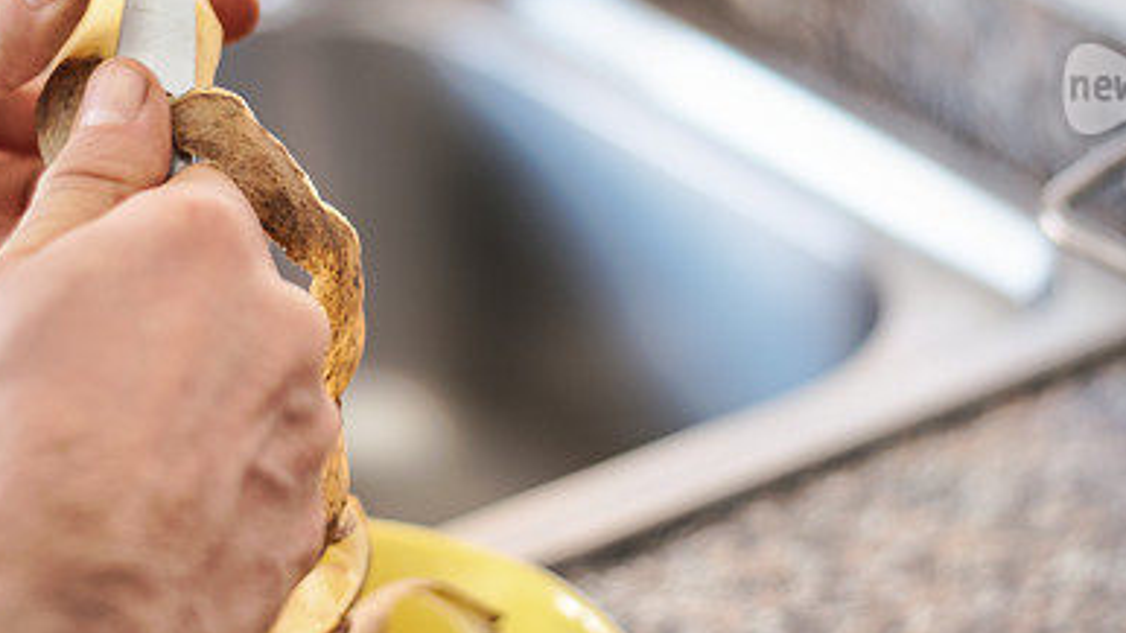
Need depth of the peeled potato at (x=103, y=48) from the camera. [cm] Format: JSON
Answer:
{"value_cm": 88.0}
